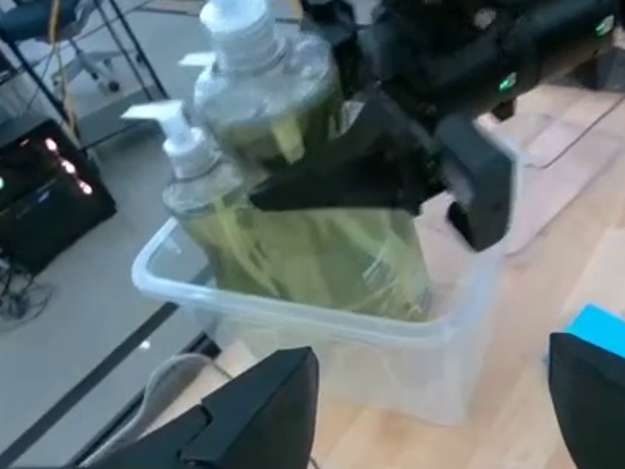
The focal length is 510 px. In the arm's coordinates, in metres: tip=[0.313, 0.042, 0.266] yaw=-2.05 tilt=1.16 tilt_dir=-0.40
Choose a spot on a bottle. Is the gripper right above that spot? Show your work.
Bottle: pixel (342, 251)
Going straight down, the gripper lands: below the image
Gap right in the image ≈ -0.058 m
Gap up in the image ≈ 0.178 m
Image right, in the arm's axes = (cos(yaw), sin(yaw)) = (cos(-2.05), sin(-2.05)) = (-0.461, -0.887)
Image up, in the arm's axes = (-sin(yaw), cos(yaw)) = (0.887, -0.461)
Move = gap right · image right + gap up · image up = -0.058 · (-0.461, -0.887) + 0.178 · (0.887, -0.461) = (0.185, -0.031) m
New position = tip + move = (0.313, 0.042) + (0.185, -0.031) = (0.498, 0.011) m
Length of the move = √(0.185² + (-0.031)²) = 0.188 m
Lined up (within 0.02 m)? 0.188 ≥ 0.02, so no
